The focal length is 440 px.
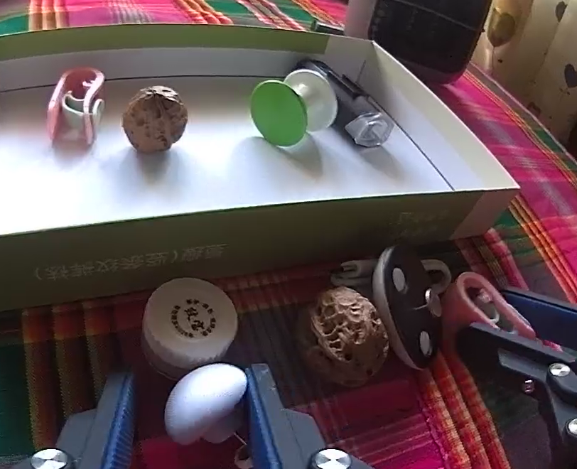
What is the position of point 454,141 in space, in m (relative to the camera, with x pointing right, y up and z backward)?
(0.098, 0.053, -0.237)

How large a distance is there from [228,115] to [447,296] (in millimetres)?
140

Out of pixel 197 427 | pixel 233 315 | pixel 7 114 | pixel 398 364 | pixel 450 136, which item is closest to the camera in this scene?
pixel 197 427

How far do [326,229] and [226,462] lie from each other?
0.083 m

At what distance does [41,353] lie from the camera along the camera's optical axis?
4.49 inches

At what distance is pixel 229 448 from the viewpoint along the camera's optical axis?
11.5 centimetres

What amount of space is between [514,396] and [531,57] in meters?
0.860

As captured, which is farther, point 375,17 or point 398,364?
point 375,17

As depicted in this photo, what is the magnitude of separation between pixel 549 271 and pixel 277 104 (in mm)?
186

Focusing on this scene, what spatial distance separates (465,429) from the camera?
0.144 m

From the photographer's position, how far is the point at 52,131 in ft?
0.548

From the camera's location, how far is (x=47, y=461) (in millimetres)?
66

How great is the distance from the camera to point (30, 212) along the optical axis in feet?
0.476

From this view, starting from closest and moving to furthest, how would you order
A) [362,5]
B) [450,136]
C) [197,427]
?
[197,427] < [450,136] < [362,5]

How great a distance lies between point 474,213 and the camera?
0.649ft

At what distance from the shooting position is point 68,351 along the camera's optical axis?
0.387 ft

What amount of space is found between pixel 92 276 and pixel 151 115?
0.077 meters

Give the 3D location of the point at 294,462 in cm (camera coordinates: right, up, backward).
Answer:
(0.3, -4.3, -7.6)

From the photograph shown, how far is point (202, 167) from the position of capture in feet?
0.623

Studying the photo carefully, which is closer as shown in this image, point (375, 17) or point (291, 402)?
point (291, 402)

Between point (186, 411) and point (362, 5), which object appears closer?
point (186, 411)

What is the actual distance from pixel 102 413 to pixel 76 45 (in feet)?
0.626

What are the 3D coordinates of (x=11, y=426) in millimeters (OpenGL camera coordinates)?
(-76, -54, -97)
